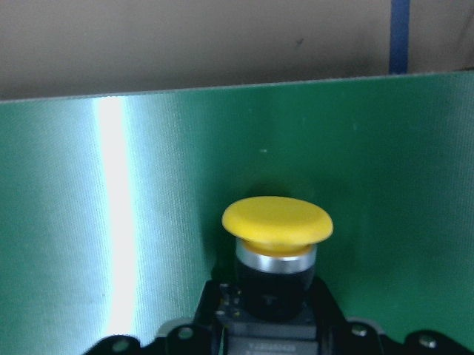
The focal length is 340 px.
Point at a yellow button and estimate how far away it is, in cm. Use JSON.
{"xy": [274, 225], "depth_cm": 12.9}
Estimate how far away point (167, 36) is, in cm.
20.2
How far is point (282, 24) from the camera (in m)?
0.197
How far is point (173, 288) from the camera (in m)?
0.155
